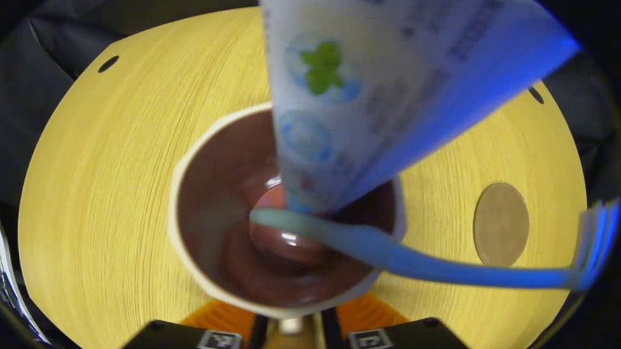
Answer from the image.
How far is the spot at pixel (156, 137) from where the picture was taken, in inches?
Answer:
The camera is 10.2 inches from the spot at pixel (156, 137).
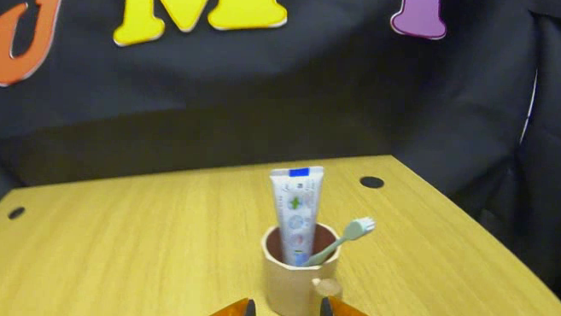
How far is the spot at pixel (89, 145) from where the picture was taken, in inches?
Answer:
The camera is 19.2 inches from the spot at pixel (89, 145).
